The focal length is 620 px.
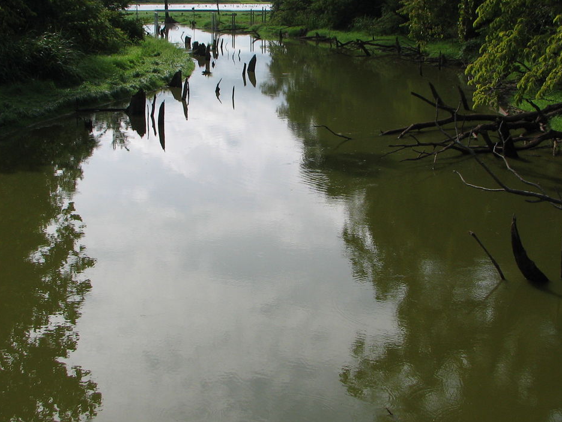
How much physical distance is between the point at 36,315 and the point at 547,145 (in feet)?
31.5

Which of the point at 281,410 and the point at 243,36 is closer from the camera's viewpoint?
the point at 281,410

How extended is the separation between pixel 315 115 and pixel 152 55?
13369 millimetres

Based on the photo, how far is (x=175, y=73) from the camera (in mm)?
22470

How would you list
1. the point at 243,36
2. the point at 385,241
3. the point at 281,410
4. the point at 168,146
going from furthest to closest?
1. the point at 243,36
2. the point at 168,146
3. the point at 385,241
4. the point at 281,410

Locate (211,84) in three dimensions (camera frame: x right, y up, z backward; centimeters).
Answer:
(-266, 485, -2346)

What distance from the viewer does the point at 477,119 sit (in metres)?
11.5

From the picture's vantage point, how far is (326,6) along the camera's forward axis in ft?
138

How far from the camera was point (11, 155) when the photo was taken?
12170 millimetres

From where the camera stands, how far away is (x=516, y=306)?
6376 millimetres

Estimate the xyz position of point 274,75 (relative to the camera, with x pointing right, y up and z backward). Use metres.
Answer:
(-0.27, 5.71, -25.89)

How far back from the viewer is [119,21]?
29.2m

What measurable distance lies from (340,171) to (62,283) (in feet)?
18.7

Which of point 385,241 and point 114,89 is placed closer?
point 385,241

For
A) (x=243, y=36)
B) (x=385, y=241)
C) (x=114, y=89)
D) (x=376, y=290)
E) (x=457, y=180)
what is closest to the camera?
(x=376, y=290)

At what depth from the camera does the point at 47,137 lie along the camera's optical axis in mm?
13956

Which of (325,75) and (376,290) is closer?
(376,290)

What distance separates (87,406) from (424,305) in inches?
135

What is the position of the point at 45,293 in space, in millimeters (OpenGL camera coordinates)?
(-2538, -889, -6643)

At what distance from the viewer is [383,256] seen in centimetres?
769

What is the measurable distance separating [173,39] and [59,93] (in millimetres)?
31143

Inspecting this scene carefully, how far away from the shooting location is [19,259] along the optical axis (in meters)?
7.43

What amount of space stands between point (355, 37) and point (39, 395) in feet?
115
